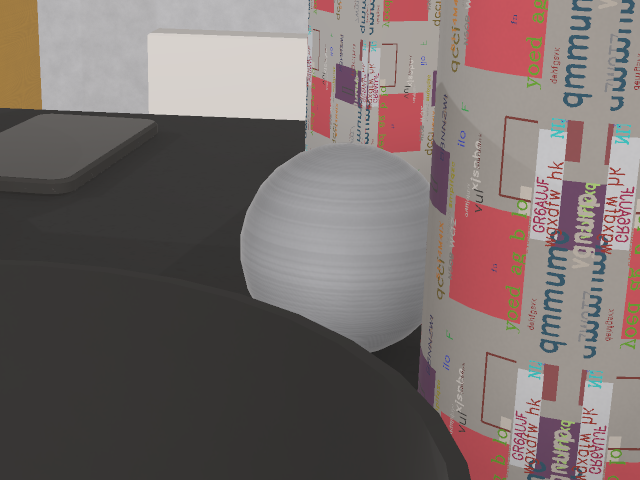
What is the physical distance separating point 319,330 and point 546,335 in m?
0.07

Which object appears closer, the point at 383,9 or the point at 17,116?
the point at 383,9

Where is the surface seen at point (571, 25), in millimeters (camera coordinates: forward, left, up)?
(220, -50, 43)

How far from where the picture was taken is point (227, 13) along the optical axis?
3765 mm

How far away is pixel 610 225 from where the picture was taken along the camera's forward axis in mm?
228

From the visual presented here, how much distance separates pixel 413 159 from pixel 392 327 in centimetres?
23.8

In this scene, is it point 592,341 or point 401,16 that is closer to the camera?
point 592,341

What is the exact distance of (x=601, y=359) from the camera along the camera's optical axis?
0.777ft

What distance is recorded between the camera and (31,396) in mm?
227

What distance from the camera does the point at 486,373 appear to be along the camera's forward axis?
0.25 metres

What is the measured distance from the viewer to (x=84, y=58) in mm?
3911

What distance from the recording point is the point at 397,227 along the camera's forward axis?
317mm

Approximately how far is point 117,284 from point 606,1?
11.2 cm

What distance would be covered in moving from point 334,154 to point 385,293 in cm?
4.5

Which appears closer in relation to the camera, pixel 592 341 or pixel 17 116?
pixel 592 341

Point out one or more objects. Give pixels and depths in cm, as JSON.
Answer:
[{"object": "ball", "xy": [341, 242], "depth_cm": 31.4}]

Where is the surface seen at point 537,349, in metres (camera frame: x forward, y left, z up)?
(0.241, -0.048, -0.024)

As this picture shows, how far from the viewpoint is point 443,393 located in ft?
0.86
